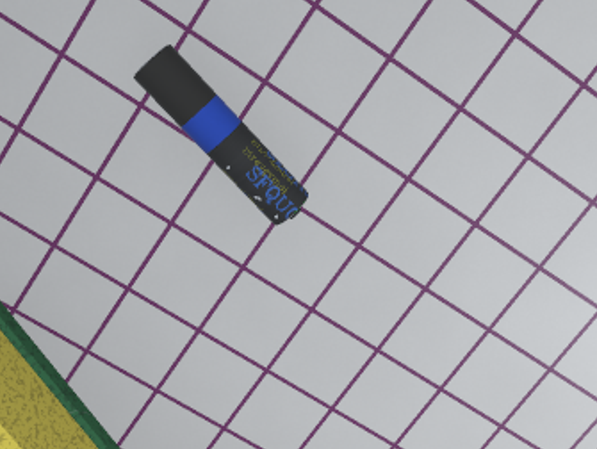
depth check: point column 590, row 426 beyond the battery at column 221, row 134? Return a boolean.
true
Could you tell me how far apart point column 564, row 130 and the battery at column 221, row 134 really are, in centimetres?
Estimated: 7.7 centimetres.
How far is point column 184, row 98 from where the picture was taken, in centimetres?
Its depth is about 13.6 centimetres.
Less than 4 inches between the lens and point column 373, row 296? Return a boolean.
false
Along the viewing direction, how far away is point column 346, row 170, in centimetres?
Estimated at 15.2 centimetres.
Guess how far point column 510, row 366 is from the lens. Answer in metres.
About 0.168 metres from the camera.
